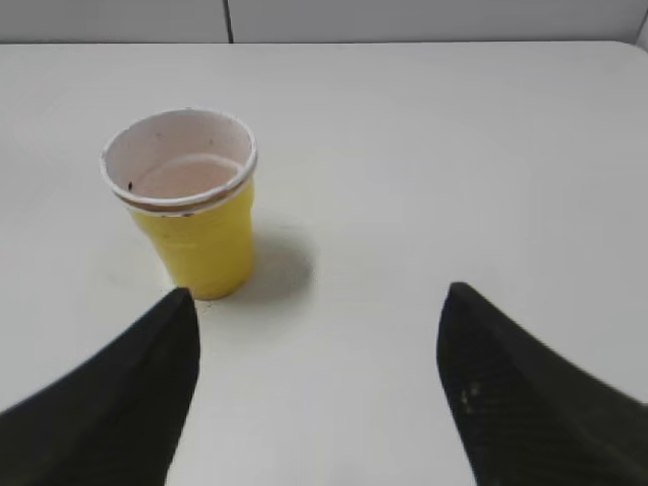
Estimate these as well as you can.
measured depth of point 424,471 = 210 millimetres
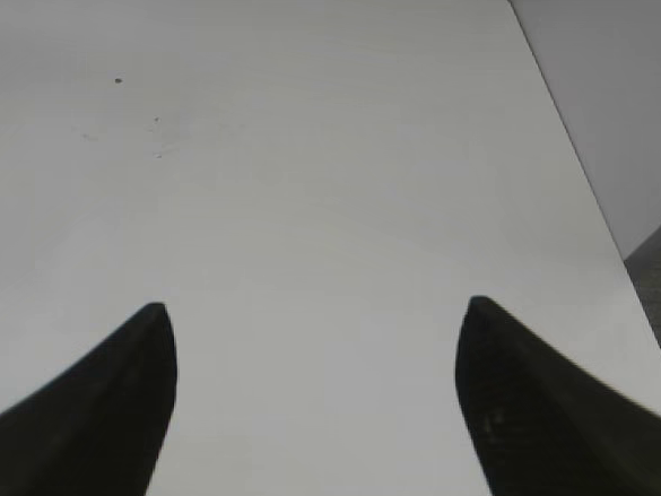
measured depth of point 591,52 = 477 millimetres
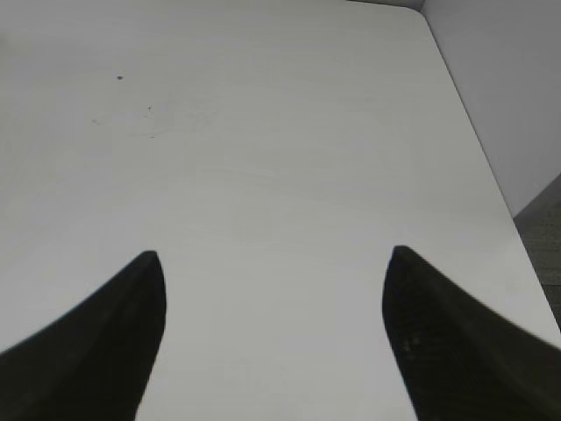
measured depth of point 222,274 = 347 millimetres
